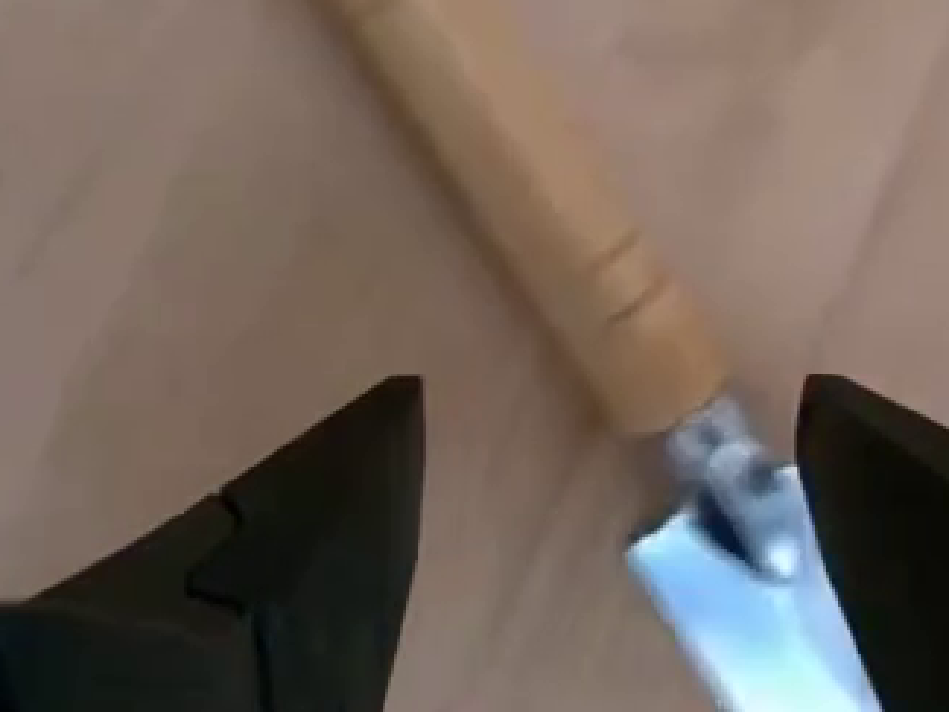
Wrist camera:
Is the target, the silver trowel at <728, 567>, left or right of where the fingers are?
Answer:
Right
To aim at the silver trowel at <728, 567>, must I shift up or down in what my camera sees?
Answer:
Down
